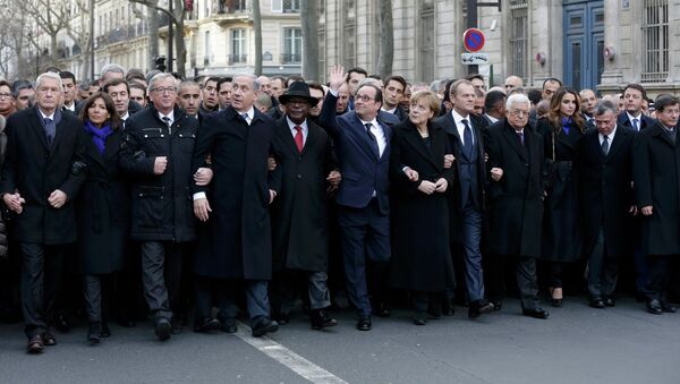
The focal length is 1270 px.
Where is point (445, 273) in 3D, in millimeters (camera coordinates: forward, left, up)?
(11758, -977, -753)

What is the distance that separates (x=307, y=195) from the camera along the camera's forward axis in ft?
37.6

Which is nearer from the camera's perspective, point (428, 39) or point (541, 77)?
point (541, 77)

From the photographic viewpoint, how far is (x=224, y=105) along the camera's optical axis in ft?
44.5

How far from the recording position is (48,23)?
6938 centimetres

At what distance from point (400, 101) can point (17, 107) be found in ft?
13.4

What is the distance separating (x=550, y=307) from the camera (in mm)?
12875

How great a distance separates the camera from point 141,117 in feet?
36.3

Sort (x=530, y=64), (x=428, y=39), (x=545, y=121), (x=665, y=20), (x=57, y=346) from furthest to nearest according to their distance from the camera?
(x=428, y=39), (x=530, y=64), (x=665, y=20), (x=545, y=121), (x=57, y=346)

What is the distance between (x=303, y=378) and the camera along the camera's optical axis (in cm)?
934

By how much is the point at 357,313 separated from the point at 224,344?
1538 mm

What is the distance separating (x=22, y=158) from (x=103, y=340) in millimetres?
1717

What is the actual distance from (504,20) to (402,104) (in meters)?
18.8

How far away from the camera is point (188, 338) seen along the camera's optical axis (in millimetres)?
11070

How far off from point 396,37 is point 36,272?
95.8 ft

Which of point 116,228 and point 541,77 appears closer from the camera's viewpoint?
point 116,228

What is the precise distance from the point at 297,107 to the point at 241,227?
4.02 ft

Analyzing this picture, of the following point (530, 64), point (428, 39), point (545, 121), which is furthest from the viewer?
point (428, 39)

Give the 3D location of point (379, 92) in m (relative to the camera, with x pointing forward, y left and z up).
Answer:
(11.79, -0.36, 0.92)

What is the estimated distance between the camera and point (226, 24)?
7756 cm

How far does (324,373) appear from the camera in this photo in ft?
31.3

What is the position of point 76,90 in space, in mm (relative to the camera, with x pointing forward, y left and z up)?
(14828, 3065, 1187)

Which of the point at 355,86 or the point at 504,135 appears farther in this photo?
the point at 355,86
